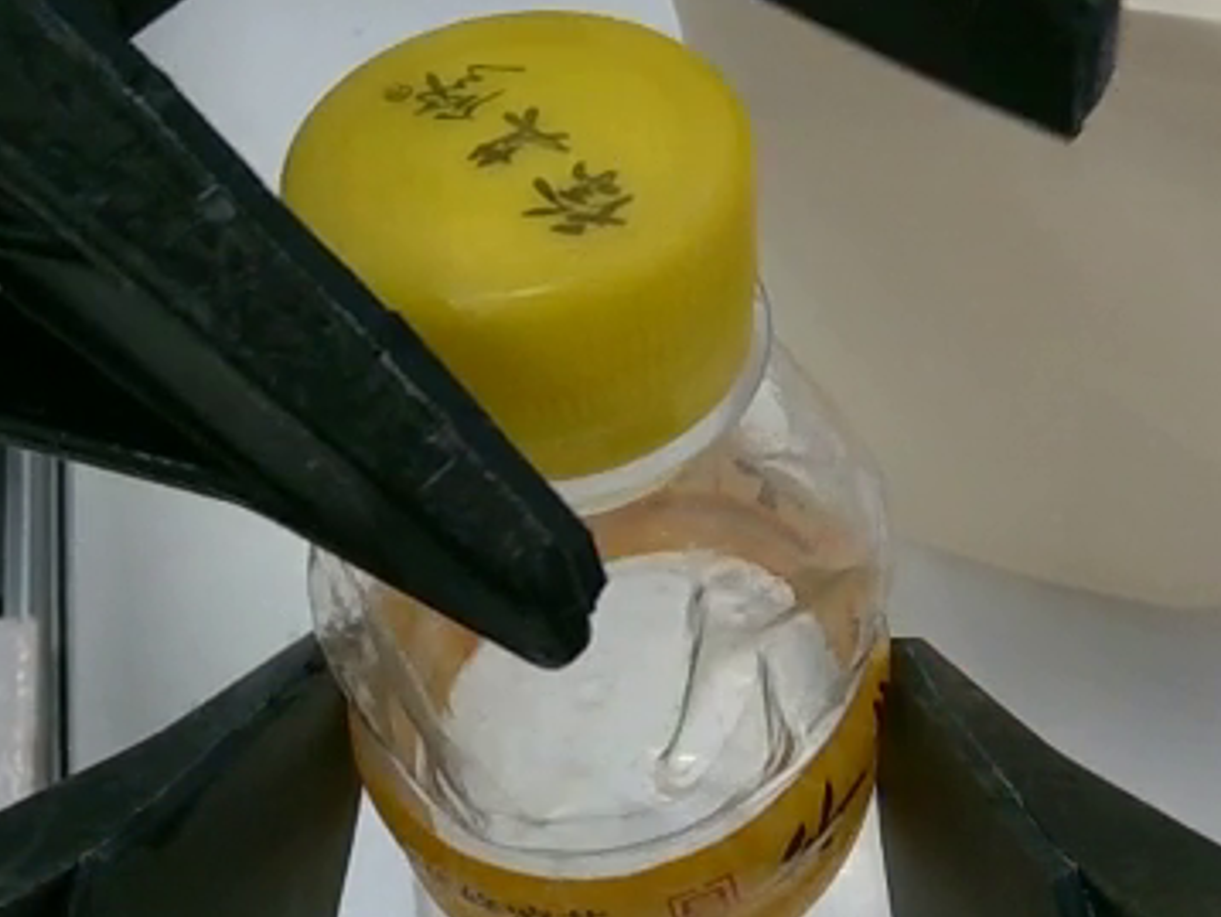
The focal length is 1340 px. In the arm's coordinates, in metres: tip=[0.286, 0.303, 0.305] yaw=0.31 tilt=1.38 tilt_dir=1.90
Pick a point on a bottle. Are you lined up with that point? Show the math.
Bottle: at (636, 833)
Where the gripper would land if lowered vertically: (619, 663)
Offset right in the image ≈ 0.007 m
Offset up in the image ≈ -0.025 m
Image right, in the arm's axes = (cos(yaw), sin(yaw)) = (cos(0.31), sin(0.31)) = (0.952, 0.305)
Image up, in the arm's axes = (-sin(yaw), cos(yaw)) = (-0.305, 0.952)
Move = offset right * image right + offset up * image up = 0.007 * (0.952, 0.305) + (-0.025) * (-0.305, 0.952) = (0.014, -0.022) m
New position = tip + move = (0.286, 0.303) + (0.014, -0.022) = (0.300, 0.281) m
Length of the move = sqrt(0.014^2 + (-0.022)^2) = 0.026 m
Lined up (within 0.02 m)? 0.026 >= 0.02, so no
